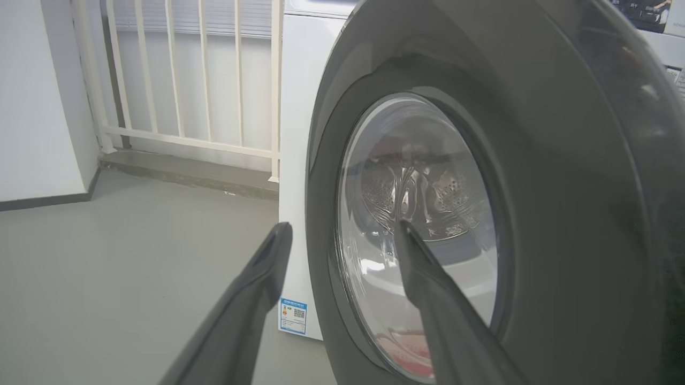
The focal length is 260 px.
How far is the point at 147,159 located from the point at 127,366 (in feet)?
3.897

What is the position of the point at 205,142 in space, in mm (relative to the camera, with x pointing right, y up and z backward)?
(-690, 216, -1304)

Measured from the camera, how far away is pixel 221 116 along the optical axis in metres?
1.254

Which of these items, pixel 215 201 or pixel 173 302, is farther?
pixel 215 201

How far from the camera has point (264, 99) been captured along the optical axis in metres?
1.180

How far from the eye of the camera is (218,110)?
49.08 inches

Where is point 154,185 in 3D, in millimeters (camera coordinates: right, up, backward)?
(-999, 1, -1366)

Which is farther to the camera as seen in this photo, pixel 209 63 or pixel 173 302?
pixel 209 63

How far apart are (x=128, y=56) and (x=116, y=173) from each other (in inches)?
25.80

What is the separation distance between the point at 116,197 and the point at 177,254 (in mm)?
621

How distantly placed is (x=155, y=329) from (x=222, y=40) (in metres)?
1.105

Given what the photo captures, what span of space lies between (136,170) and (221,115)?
23.08 inches

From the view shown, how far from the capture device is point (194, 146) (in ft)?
4.639

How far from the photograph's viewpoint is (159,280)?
0.771 meters

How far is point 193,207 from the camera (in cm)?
118.6

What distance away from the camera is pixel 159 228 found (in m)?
1.020

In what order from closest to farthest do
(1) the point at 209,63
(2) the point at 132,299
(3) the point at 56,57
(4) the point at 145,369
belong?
(4) the point at 145,369, (2) the point at 132,299, (3) the point at 56,57, (1) the point at 209,63

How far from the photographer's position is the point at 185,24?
1.122 m

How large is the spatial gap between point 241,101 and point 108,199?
77.1 centimetres

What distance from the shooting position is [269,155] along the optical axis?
1262 millimetres

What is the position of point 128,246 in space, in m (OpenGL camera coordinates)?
(-0.755, -0.214, -0.897)

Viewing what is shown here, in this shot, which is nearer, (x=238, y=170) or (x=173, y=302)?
(x=173, y=302)

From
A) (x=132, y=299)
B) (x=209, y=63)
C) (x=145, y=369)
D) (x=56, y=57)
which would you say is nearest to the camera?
(x=145, y=369)
